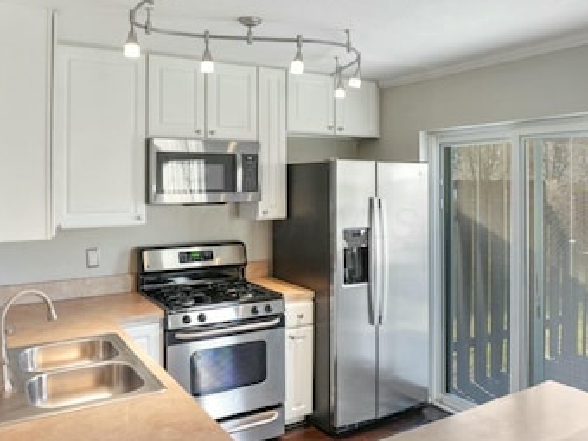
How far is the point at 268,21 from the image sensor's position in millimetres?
2583

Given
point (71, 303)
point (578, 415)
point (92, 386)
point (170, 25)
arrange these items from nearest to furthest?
1. point (578, 415)
2. point (92, 386)
3. point (170, 25)
4. point (71, 303)

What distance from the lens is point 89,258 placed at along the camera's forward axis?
3.33 meters

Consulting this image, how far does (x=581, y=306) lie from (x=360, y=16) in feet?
6.73

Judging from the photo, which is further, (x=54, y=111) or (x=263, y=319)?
(x=263, y=319)

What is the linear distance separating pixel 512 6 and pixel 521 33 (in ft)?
1.53

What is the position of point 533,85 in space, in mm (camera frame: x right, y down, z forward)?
(1385, -778, 3035)

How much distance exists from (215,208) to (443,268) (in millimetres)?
1716

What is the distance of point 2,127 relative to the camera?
223 cm

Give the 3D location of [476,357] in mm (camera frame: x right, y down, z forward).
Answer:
(1279, 956, 3680)

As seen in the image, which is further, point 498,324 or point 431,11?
point 498,324

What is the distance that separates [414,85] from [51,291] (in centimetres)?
279

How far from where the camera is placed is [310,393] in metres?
3.48

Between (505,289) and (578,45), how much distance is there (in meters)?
1.53

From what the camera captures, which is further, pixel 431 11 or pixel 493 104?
pixel 493 104

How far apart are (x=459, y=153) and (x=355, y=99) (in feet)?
2.85

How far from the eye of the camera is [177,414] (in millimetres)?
1599

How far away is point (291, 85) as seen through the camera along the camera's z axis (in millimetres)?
3669

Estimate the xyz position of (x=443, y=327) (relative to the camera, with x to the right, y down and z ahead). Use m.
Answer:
(1.11, 0.80, 3.91)

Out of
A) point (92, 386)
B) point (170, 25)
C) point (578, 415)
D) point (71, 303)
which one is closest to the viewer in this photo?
point (578, 415)

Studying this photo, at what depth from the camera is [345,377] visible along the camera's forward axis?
3.38m

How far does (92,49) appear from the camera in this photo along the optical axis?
3.00 meters

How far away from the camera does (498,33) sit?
278 cm
